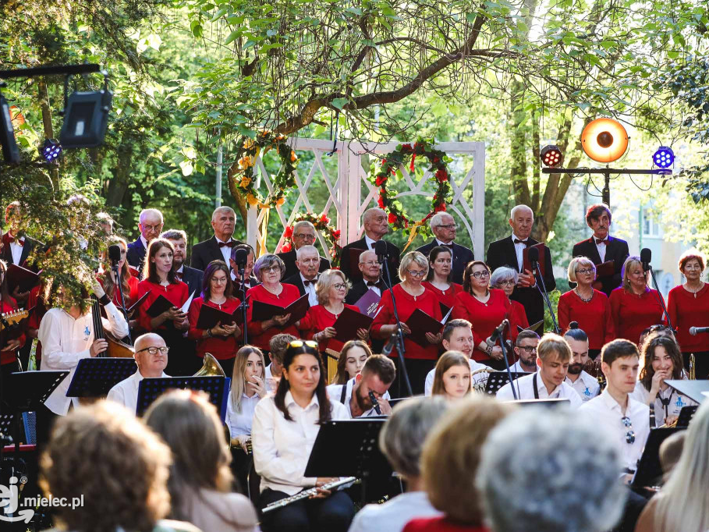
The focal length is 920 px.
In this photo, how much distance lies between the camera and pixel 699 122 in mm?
10855

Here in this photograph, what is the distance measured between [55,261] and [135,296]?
8.73 ft

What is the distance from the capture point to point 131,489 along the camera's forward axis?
8.35 ft

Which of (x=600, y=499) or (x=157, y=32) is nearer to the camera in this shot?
(x=600, y=499)

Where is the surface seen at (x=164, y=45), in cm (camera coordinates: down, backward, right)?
(-433, -1814, -373)

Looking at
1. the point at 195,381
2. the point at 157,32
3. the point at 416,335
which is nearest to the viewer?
the point at 195,381

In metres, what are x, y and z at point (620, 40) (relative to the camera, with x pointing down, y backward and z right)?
(-2.48, -10.20, 2.93)

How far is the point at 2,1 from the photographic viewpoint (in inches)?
250

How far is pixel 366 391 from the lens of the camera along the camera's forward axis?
6.81m

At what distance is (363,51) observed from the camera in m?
9.79

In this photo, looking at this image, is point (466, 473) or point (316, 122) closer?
point (466, 473)

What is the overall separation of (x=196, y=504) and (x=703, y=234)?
64.0 feet

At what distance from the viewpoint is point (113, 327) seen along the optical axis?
319 inches

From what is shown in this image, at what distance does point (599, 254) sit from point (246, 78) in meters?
4.44

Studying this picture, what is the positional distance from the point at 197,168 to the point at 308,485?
582cm

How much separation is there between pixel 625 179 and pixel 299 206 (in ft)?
44.4

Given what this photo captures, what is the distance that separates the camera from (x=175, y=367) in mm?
8649

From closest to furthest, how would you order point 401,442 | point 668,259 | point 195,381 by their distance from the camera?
1. point 401,442
2. point 195,381
3. point 668,259

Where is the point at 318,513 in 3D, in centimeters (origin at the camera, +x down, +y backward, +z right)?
(151, -565, -22)

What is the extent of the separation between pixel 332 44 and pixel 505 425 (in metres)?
7.78

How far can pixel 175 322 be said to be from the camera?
27.9 ft

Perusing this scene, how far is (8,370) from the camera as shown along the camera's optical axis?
815 centimetres

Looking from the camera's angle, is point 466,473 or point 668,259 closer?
point 466,473
